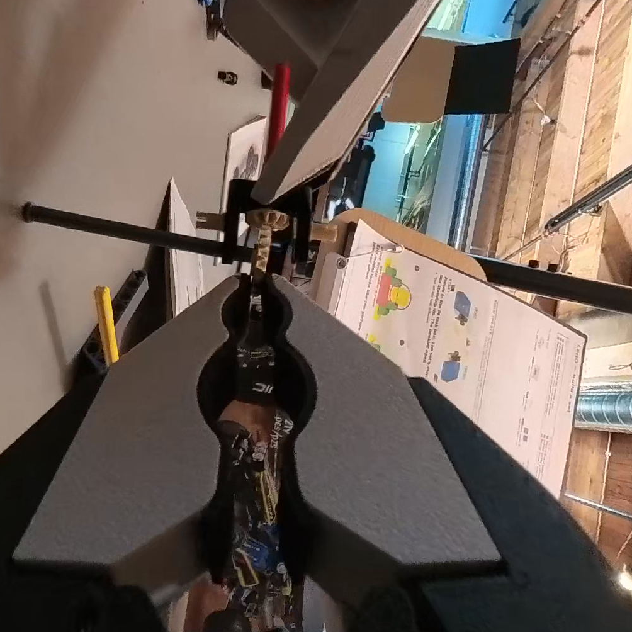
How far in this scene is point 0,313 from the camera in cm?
12.8

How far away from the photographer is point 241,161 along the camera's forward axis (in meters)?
0.42

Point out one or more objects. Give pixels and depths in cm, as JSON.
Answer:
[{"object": "long black axle", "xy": [111, 230], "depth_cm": 13.6}, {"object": "tan gear", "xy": [260, 252], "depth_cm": 13.9}]

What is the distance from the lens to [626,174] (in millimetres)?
4323

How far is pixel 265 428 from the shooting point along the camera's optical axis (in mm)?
396

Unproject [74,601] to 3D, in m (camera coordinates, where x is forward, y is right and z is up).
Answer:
(0.056, -0.029, -0.034)

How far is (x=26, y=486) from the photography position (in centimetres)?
6.8

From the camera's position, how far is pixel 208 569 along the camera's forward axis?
0.07m

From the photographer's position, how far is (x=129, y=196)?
0.663 ft

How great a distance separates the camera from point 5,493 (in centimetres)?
6.6
